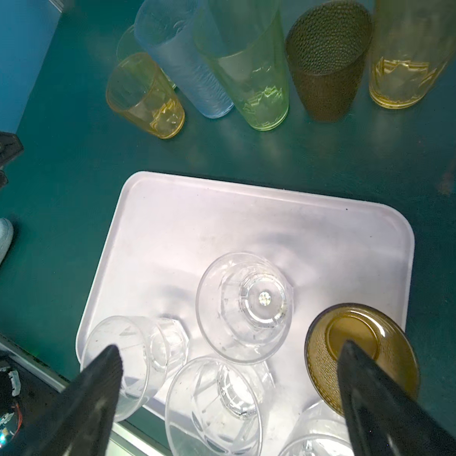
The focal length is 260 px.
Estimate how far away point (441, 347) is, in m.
0.23
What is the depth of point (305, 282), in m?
0.28
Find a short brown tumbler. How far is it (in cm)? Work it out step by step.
Position in the image: (329, 35)
Endpoints: (286, 49), (364, 67)
Size in the image = √((364 − 286)² + (67 − 49)²) = 80 px
True size ≈ 7.4 cm
Distance = focal length × true size ÷ size in the image = 260 × 7.4 ÷ 80 = 24.1 cm
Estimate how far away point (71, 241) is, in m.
0.44
